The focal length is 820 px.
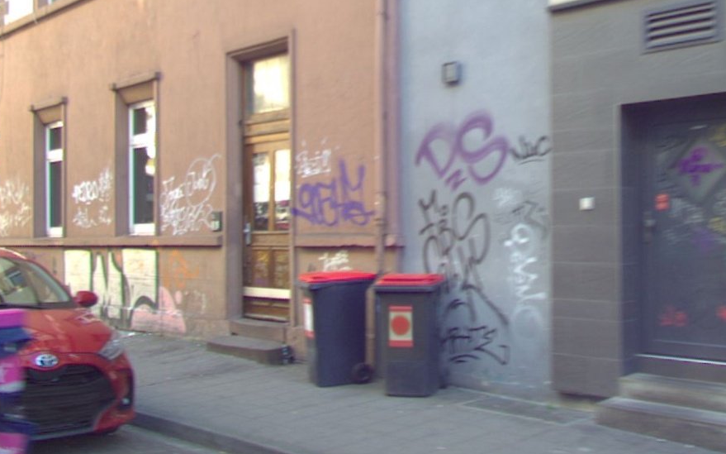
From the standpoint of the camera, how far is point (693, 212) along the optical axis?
6176 millimetres

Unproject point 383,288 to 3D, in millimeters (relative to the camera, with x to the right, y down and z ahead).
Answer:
(193, 520, 7268)

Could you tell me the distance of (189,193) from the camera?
11017mm

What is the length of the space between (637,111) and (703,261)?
1.29 metres

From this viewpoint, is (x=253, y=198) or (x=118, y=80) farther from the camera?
(x=118, y=80)

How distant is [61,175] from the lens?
15008mm

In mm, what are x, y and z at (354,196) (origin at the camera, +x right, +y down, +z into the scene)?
(-78, -310, 8570)

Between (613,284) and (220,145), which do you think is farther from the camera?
(220,145)

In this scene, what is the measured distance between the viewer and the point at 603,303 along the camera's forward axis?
21.1 feet

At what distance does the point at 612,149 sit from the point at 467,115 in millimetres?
1643

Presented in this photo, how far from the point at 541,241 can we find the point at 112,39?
8102mm

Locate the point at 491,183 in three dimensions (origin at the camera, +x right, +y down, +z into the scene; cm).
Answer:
(117, -38, 737)

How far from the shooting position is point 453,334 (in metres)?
7.66

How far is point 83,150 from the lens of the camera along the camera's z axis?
13273 millimetres

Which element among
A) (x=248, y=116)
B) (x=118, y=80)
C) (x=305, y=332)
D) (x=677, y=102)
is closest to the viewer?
(x=677, y=102)

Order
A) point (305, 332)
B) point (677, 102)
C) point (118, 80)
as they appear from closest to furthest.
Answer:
point (677, 102) → point (305, 332) → point (118, 80)

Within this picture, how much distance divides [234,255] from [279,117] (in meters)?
1.76

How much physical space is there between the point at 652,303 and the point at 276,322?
16.1ft

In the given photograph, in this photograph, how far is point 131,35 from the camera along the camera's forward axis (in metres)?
12.2

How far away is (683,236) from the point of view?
6.23 m

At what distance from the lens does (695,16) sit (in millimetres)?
5826

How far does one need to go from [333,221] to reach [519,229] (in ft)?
7.96

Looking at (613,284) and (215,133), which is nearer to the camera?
(613,284)
